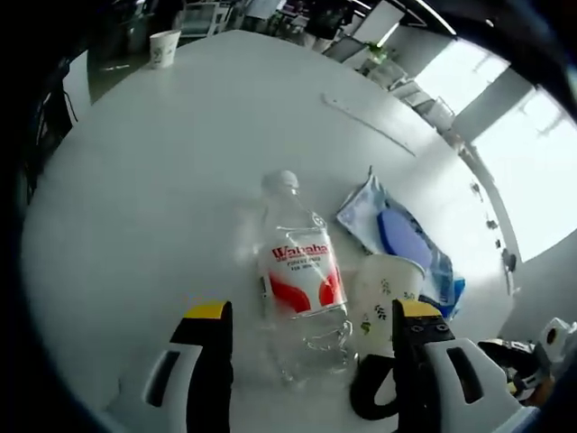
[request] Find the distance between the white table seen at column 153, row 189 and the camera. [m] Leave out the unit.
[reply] 0.138
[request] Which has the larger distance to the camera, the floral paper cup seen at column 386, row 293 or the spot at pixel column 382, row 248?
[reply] spot at pixel column 382, row 248
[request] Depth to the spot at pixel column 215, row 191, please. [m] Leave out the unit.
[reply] 0.167
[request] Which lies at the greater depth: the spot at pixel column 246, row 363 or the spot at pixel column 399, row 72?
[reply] spot at pixel column 399, row 72
